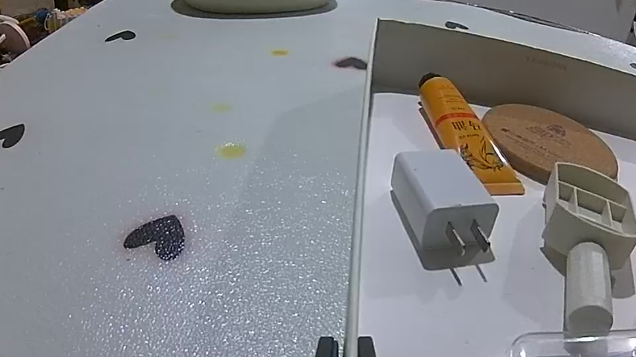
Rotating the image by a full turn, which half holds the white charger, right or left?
Right.

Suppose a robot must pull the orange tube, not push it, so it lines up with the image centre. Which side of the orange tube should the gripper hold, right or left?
Left.

